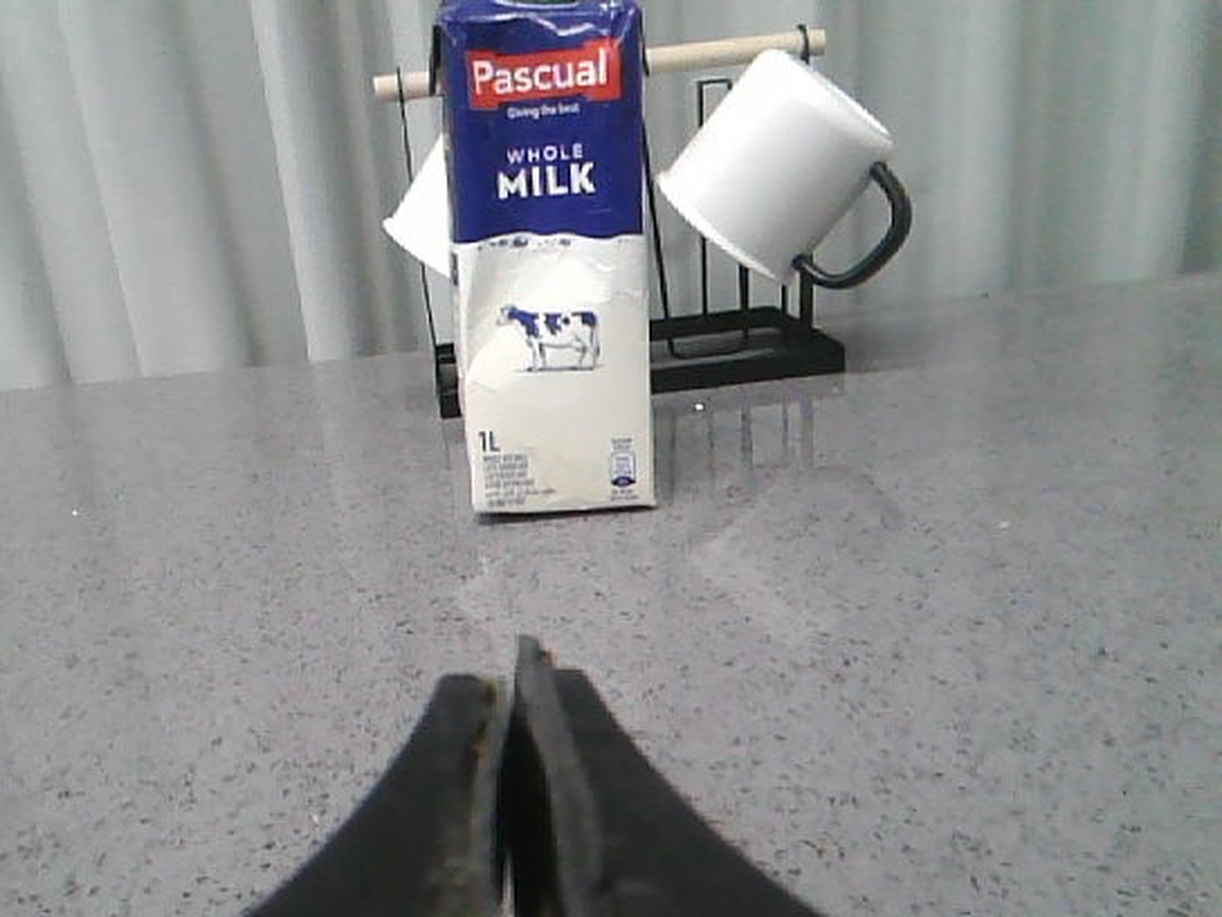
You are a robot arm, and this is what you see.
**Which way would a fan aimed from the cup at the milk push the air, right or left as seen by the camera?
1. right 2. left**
2

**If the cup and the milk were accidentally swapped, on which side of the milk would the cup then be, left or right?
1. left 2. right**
1

